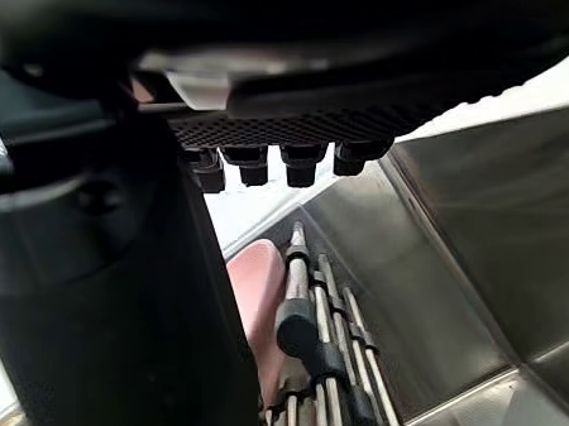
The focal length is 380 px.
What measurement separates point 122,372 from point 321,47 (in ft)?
0.18

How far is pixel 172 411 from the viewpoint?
0.192 feet

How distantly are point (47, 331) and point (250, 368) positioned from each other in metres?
0.04

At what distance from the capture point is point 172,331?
0.06 meters

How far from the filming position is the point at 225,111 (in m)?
0.07

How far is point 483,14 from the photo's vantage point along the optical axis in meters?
0.05

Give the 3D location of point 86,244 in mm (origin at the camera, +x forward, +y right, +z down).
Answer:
(48, -26, 4)

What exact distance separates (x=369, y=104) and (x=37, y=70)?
0.05 metres

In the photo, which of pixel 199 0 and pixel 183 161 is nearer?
pixel 199 0

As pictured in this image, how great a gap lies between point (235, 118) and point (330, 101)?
1.8 centimetres

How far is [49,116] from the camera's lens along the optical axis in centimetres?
5.1

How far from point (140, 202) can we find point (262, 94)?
2.5cm

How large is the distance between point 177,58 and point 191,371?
4.7cm

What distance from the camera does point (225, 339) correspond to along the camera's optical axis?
0.07 m

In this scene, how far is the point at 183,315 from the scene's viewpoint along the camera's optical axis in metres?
0.06

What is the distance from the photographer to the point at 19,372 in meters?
0.05

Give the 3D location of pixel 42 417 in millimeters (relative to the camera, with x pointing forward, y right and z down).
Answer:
(53, -36, 31)

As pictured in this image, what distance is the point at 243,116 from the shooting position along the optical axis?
68 mm

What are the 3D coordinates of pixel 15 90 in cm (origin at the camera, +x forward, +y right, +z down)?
(5.1, -3.6, -1.6)
